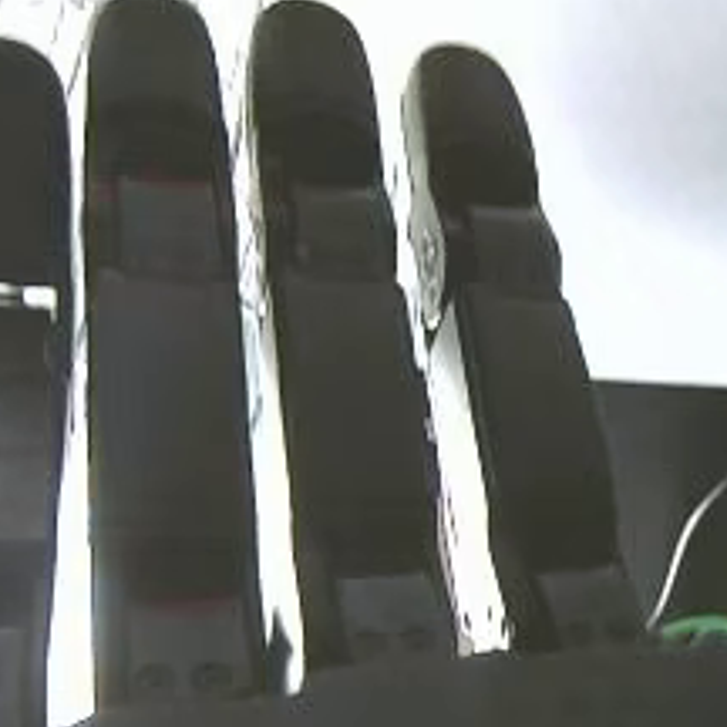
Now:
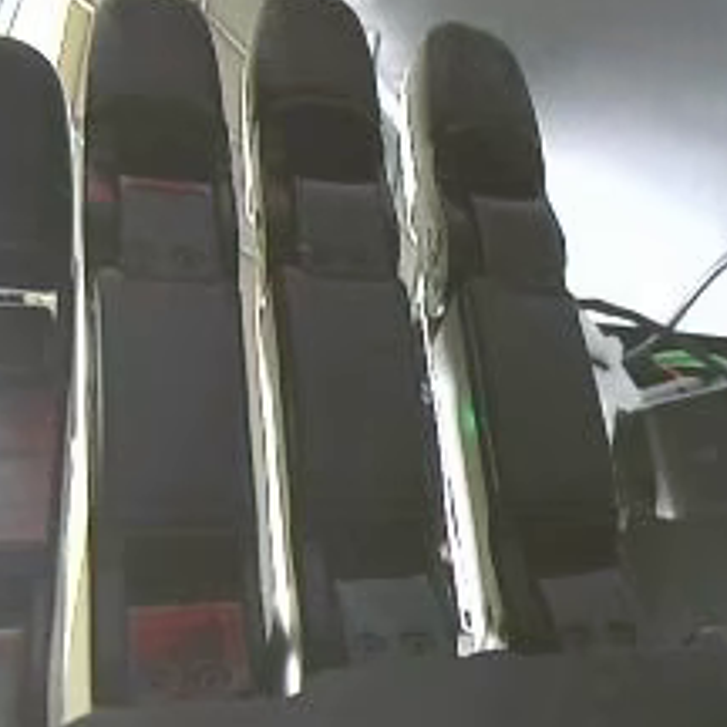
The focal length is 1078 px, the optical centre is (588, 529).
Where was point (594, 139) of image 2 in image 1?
[653, 226]
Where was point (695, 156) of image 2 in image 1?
out of view
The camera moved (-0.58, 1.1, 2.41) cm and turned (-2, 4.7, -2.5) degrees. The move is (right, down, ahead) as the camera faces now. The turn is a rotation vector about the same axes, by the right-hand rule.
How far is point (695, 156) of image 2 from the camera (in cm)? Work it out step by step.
Match in image 1: out of view, so can't triangulate
Depth by eye ~ 40.9 cm
